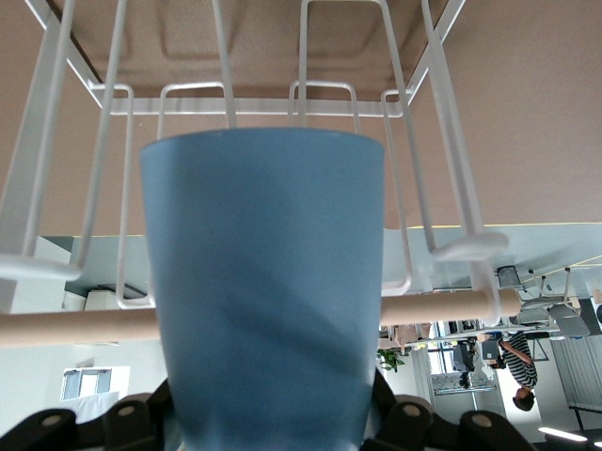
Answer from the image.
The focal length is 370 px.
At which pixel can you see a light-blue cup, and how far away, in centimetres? (264, 283), 9.0 cm
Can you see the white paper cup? no
